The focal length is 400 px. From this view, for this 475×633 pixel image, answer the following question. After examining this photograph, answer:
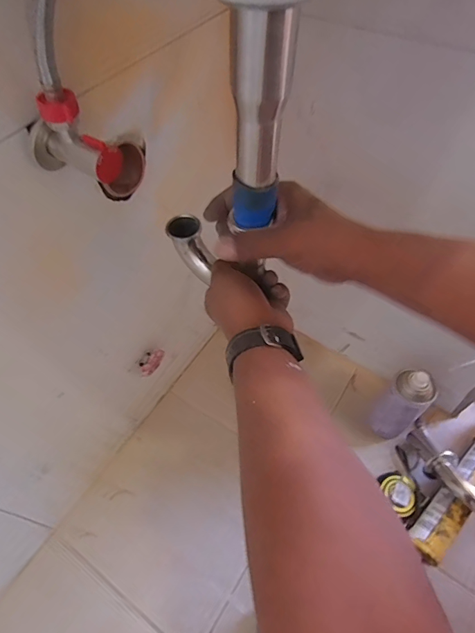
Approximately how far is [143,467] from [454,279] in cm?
60.2

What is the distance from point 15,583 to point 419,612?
2.109 ft

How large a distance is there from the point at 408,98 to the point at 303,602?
46.6 cm

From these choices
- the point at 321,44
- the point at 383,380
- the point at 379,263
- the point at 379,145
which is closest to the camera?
the point at 379,263

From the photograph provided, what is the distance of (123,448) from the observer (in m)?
0.718

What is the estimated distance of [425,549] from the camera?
1.963 feet

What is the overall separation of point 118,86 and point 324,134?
0.263 m

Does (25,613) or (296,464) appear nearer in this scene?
(296,464)

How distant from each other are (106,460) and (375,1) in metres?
0.730

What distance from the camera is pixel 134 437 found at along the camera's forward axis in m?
0.736

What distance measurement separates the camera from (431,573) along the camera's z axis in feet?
2.076

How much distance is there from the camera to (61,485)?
652 millimetres

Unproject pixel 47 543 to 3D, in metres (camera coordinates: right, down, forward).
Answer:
(-0.300, 0.358, 0.624)

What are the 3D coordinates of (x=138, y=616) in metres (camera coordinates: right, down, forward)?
(-0.148, 0.447, 0.595)

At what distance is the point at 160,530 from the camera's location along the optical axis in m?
0.664

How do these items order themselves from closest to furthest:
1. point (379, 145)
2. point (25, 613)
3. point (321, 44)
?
point (321, 44) < point (379, 145) < point (25, 613)

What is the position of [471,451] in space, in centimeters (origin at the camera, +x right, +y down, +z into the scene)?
(39.0, 22.6, 67.8)

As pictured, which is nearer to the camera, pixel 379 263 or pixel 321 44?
pixel 379 263

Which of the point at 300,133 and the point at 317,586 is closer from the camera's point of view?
the point at 317,586

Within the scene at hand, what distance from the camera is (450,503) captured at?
63.2cm

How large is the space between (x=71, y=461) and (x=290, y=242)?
560mm

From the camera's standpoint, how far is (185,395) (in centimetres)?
79.5

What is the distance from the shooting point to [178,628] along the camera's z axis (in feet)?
1.937
